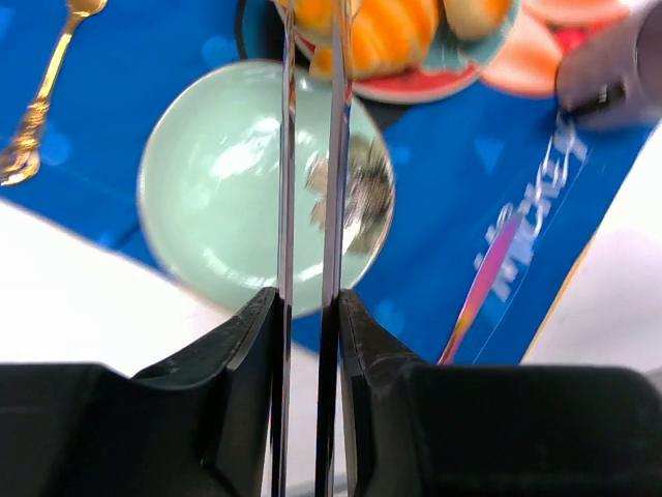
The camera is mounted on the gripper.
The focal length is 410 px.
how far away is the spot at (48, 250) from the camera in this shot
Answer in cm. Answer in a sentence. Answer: Looking through the camera, the spot at (48, 250) is about 31.6 centimeters away.
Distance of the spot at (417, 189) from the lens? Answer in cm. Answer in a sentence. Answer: In this image, the depth of the spot at (417, 189) is roughly 35.8 centimeters.
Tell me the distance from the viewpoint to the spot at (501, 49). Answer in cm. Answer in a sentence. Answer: The camera sees the spot at (501, 49) at a depth of 35.2 centimeters.
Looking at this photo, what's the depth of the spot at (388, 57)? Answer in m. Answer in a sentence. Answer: The spot at (388, 57) has a depth from the camera of 0.293 meters.
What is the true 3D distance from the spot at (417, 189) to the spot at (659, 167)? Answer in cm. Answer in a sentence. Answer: Taking depth into account, the spot at (417, 189) and the spot at (659, 167) are 25.6 centimeters apart.
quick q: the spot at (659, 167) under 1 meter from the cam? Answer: yes
